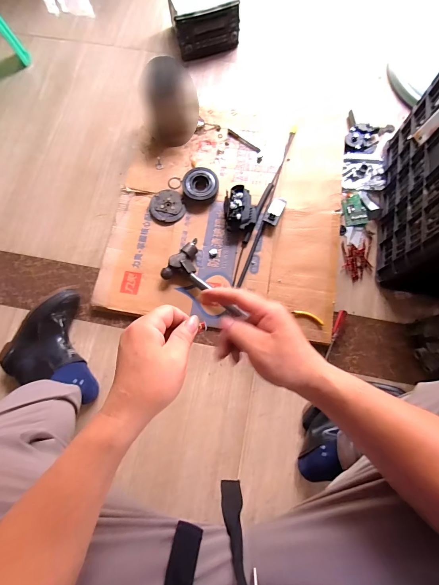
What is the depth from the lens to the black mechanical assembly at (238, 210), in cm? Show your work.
Edges: (239, 184), (239, 230)
Actual size parallel to the image plane ≈ 12.9 cm
Size in the image = 230 − 184 = 46 px
Focal length ≈ 290 px
Distance from the camera = focal length × actual size / size in the image = 290 × 12.9 / 46 = 81.3 cm
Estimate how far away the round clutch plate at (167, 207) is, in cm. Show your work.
Edges: (148, 209), (185, 209)
Actual size parallel to the image plane ≈ 11.0 cm
Size in the image = 185 − 148 = 37 px
Distance from the camera = focal length × actual size / size in the image = 290 × 11.0 / 37 = 86.2 cm
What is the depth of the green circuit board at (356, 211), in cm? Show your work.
Edges: (355, 193), (355, 226)
Actual size parallel to the image plane ≈ 9.8 cm
Size in the image = 226 − 193 = 33 px
Distance from the camera = focal length × actual size / size in the image = 290 × 9.8 / 33 = 86.1 cm
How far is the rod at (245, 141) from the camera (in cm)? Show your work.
Edges: (227, 130), (260, 152)
Actual size parallel to the image plane ≈ 12.4 cm
Size in the image = √((260 − 227)² + (152 − 130)²) = 40 px
Distance from the camera = focal length × actual size / size in the image = 290 × 12.4 / 40 = 89.9 cm
